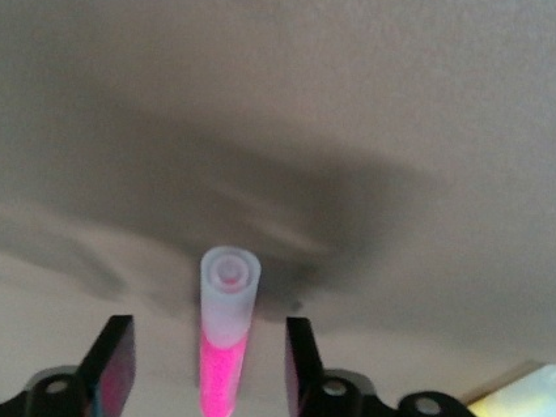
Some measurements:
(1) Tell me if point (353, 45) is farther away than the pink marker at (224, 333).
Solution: No.
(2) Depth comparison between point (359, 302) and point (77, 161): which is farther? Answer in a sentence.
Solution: I think point (359, 302).
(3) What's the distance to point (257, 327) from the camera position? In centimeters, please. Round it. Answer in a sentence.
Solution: The depth is 17 cm.
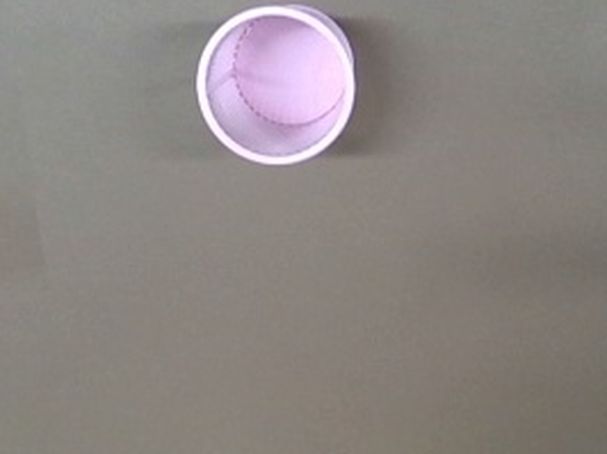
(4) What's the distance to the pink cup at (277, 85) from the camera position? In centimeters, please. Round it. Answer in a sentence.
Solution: The depth is 59 cm.
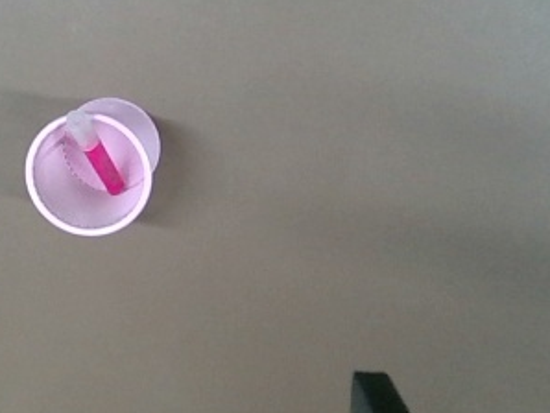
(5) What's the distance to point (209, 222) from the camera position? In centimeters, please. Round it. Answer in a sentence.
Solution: The depth is 61 cm.
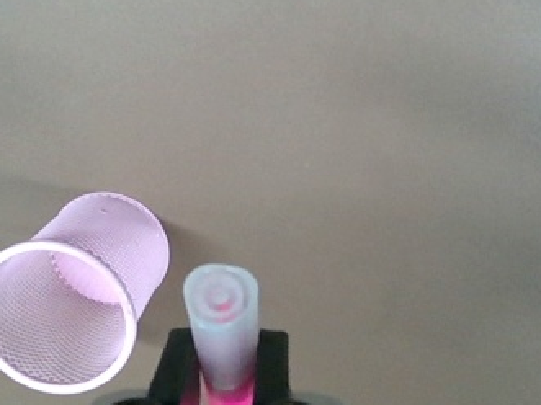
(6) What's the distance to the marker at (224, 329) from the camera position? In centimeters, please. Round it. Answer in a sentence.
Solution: The depth is 14 cm.
